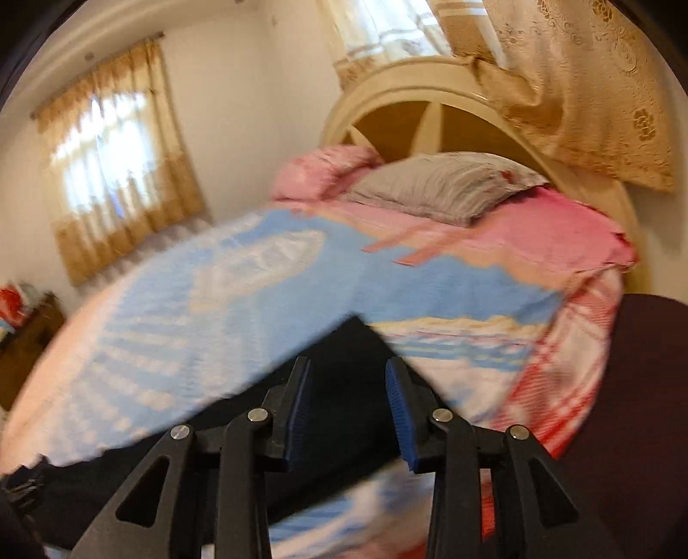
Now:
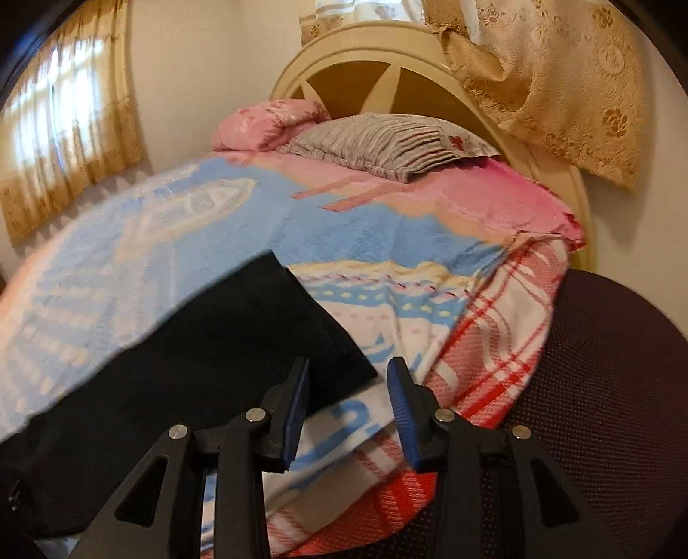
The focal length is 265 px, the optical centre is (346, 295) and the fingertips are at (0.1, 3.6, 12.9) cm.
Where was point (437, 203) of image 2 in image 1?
[501, 251]
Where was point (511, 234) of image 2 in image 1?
[568, 276]
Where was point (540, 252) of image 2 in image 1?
[594, 288]
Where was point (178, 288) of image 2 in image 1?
[266, 344]
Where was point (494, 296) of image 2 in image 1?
[556, 340]
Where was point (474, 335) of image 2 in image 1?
[539, 379]
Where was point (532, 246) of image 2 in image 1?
[588, 283]
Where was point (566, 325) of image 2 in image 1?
[622, 354]
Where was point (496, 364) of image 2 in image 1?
[557, 401]
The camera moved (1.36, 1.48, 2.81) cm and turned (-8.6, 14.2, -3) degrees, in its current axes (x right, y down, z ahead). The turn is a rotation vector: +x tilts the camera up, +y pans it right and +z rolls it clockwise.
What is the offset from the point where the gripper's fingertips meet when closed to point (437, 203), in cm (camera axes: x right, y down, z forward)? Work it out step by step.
Same point in image 1: (501, 251)
Lens distortion: too large to triangulate
Depth ≈ 28.3 cm
Right of the camera ≈ 10.6 cm
Down from the camera ≈ -10.7 cm
From the fingertips = (right, down, depth) − fingertips = (10.6, -10.7, 28.3) − (0.1, 3.6, 12.9) = (10.5, -14.3, 15.4) cm
Between the fingers? no
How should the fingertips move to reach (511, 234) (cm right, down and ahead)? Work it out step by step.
Same point in image 1: (568, 276)
Lens distortion: too large to triangulate
Depth ≈ 19.7 cm
Right of the camera ≈ 14.6 cm
Down from the camera ≈ -5.4 cm
From the fingertips = (right, down, depth) − fingertips = (14.6, -5.4, 19.7) − (0.1, 3.6, 12.9) = (14.5, -9.0, 6.8) cm
Between the fingers? no
